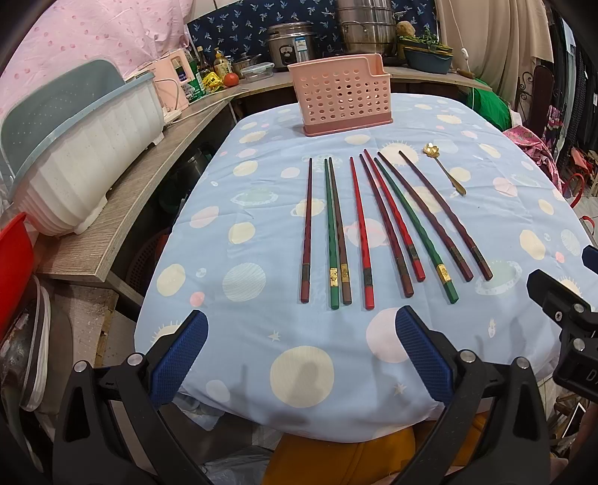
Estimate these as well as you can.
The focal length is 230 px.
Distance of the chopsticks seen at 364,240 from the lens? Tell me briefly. The depth of the chopsticks seen at 364,240 is 230 millimeters.
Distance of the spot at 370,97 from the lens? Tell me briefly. The depth of the spot at 370,97 is 359 millimeters.
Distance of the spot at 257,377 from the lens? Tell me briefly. The depth of the spot at 257,377 is 168 millimeters.
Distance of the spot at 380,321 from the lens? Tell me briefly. The depth of the spot at 380,321 is 179 millimeters.
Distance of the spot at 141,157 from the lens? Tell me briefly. The depth of the spot at 141,157 is 417 millimeters.
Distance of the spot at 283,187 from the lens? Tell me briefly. The depth of the spot at 283,187 is 321 millimeters.
